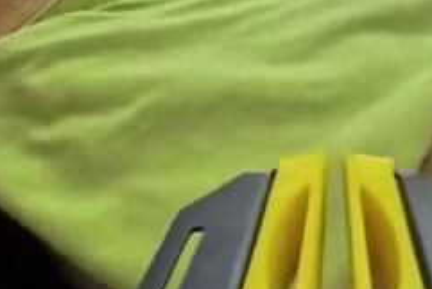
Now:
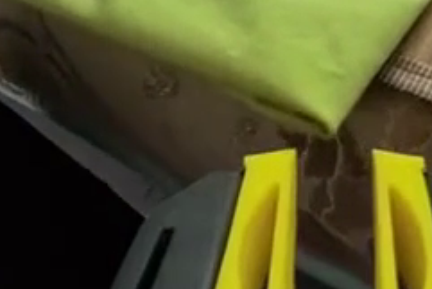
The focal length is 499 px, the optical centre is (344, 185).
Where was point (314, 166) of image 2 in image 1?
out of view
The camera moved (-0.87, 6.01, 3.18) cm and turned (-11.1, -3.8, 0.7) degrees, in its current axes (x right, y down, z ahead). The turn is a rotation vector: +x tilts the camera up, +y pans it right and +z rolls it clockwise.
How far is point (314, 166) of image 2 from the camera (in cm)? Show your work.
Same point in image 1: out of view, so can't triangulate
Depth ~ 23.0 cm
